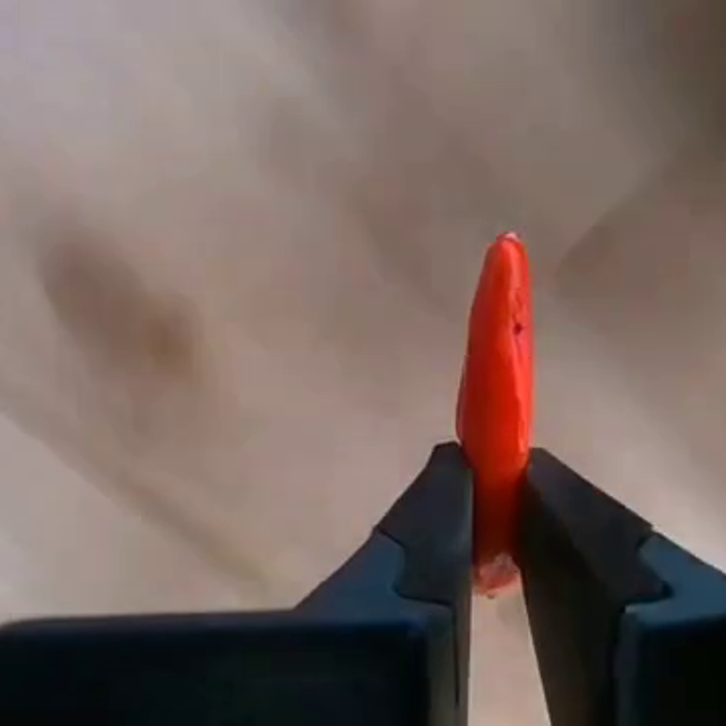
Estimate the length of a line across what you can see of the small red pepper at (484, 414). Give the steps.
Real size ≈ 1.1 cm
Edges: (456, 414), (533, 414)
Size in pixels = 533 - 456 = 77 px
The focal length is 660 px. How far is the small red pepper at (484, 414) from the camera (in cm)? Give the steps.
Distance = focal length * real size / size in pixels = 660 * 1.1 / 77 = 9.4 cm
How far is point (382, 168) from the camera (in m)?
0.137
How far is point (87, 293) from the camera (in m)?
0.132
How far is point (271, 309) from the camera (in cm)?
14.1
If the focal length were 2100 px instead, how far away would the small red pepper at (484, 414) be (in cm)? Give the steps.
Distance = focal length * real size / size in pixels = 2100 * 1.1 / 77 = 30.0 cm
